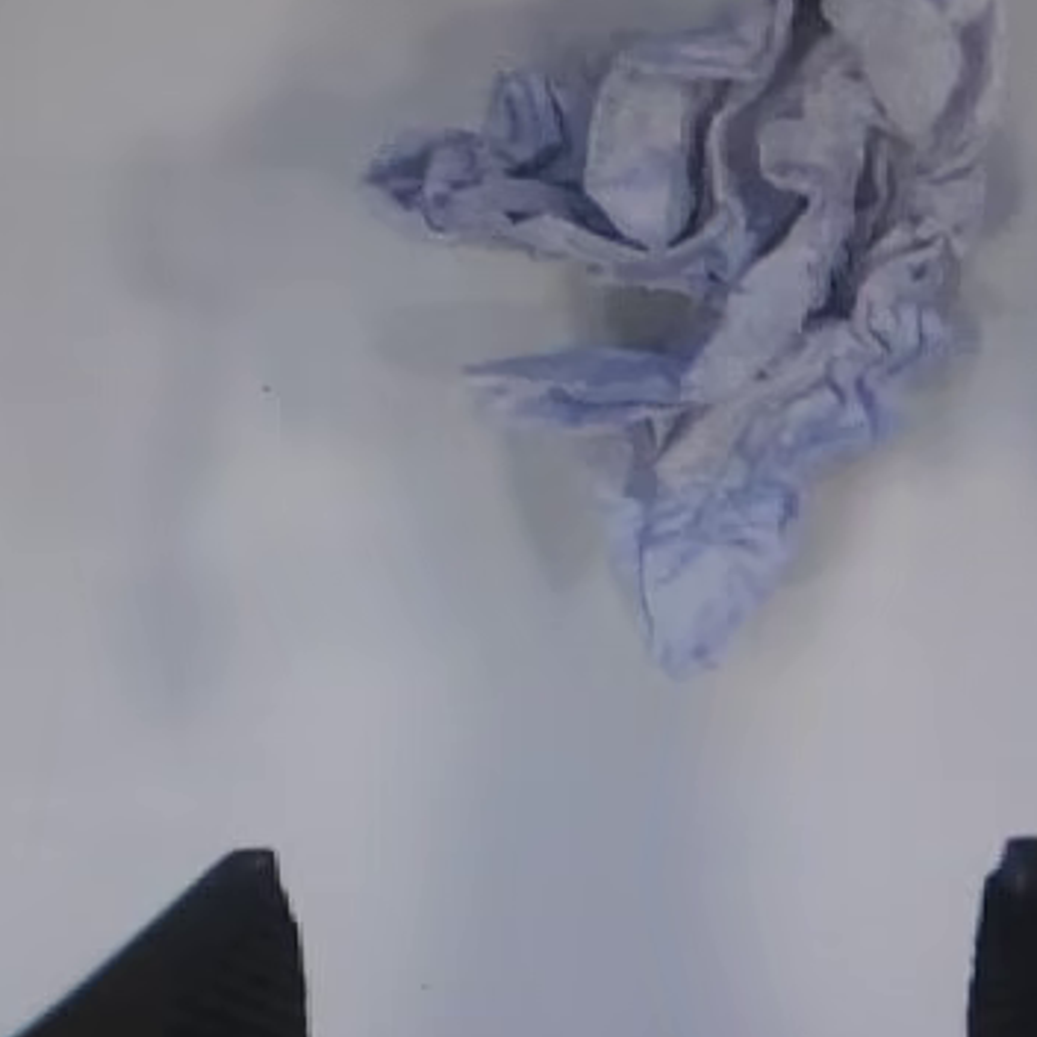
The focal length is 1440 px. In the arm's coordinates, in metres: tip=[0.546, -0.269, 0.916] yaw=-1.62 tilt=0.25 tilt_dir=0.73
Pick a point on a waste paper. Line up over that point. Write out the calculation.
Waste paper: at (726, 254)
Going straight down, the gripper lands at: (729, 587)
Error right in the image ≈ -0.001 m
Error up in the image ≈ 0.049 m
Image right, in the arm's axes = (cos(yaw), sin(yaw)) = (cos(-1.62), sin(-1.62)) = (-0.049, -0.999)
Image up, in the arm's axes = (-sin(yaw), cos(yaw)) = (0.999, -0.049)
Move = error right × image right + error up × image up = -0.001 × (-0.049, -0.999) + 0.049 × (0.999, -0.049) = (0.049, -0.001) m
Goal = tip + move = (0.546, -0.269) + (0.049, -0.001) = (0.595, -0.270) m
Length of the move = √(0.049² + (-0.001)²) = 0.049 m
Lined up already (within 0.02 m)? 0.049 ≥ 0.02, so no
